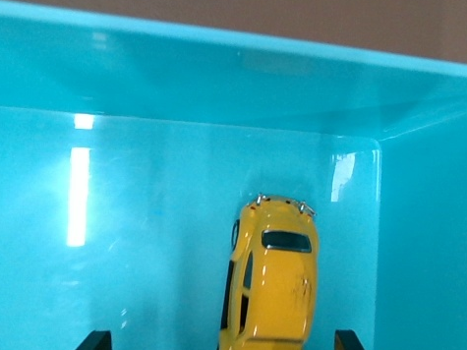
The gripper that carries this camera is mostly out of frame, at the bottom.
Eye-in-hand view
- I'm aiming for the car: left or right from here?
- right
- Where does the car lie vertically with respect to the gripper's line of approach, according to the wrist camera?
- 13 mm up
- Along the approach direction, how far must the gripper still advance to reach the car?
- 12 mm
